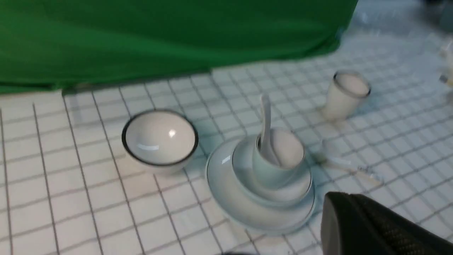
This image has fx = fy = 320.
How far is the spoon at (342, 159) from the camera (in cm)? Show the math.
Actual size ≈ 12.2 cm
Edges: (321, 146), (379, 184)
Apparent size = √((379 − 321)² + (184 − 146)²) = 69 px
Depth = focal length × actual size ÷ apparent size = 320 × 12.2 ÷ 69 = 56.6 cm
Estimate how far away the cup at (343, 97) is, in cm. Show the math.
Actual size ≈ 7.0 cm
Edges: (330, 85), (355, 108)
Apparent size = √((355 − 330)² + (108 − 85)²) = 34 px
Depth = focal length × actual size ÷ apparent size = 320 × 7.0 ÷ 34 = 65.9 cm
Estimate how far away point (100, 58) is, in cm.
57.5
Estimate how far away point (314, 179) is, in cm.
55.6
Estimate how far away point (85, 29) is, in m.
0.531
